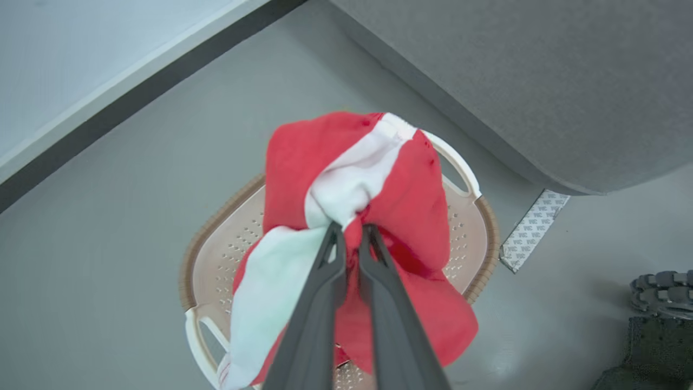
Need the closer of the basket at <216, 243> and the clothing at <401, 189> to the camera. the clothing
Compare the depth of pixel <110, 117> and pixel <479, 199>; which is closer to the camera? pixel <479, 199>
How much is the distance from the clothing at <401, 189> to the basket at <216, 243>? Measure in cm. 24.1 centimetres
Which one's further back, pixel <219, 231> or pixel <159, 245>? pixel <159, 245>
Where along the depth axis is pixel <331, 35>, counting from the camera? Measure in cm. 52.6 centimetres
